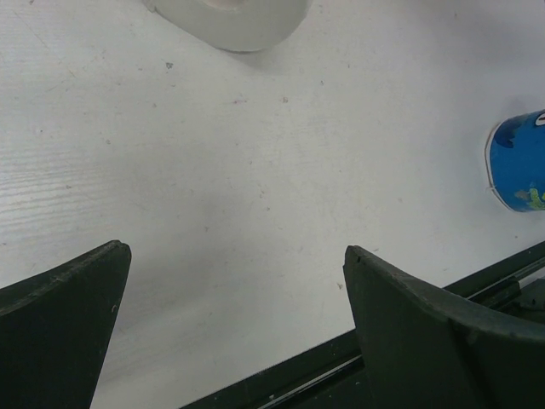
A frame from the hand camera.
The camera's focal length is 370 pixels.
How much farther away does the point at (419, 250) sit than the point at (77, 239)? Approximately 6 inches
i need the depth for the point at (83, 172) Approximately 8 inches
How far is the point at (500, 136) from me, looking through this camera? Approximately 17 inches
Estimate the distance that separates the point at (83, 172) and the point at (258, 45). Approximately 6 inches
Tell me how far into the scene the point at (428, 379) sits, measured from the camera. Approximately 3 inches
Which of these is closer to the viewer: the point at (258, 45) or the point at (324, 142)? The point at (258, 45)
